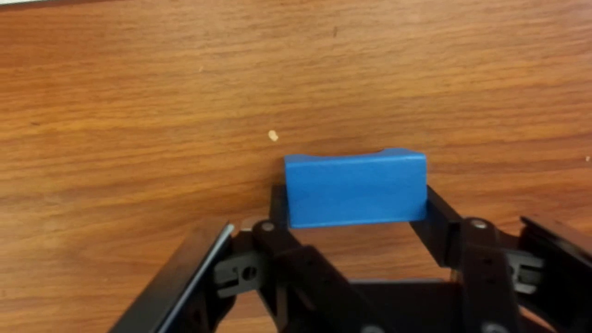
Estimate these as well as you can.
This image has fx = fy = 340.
[request] Which of the point at x=99, y=267 and the point at x=342, y=209 is at the greater distance from the camera?
[reply] point at x=99, y=267
[request] Work out how far the point at x=188, y=48 is from the camera's viewpoint. Use centimeters. Number only.
[reply] 16.5
[request] Quick one: the point at x=494, y=251 or the point at x=367, y=207, which is farther out from the camera?
[reply] point at x=367, y=207
[request] Find the depth of the point at x=254, y=103. Use centimeters. Number only.
[reply] 17.0
[request] Could you estimate how far the point at x=43, y=37 is from the camera? Use centimeters. Number only.
[reply] 16.2
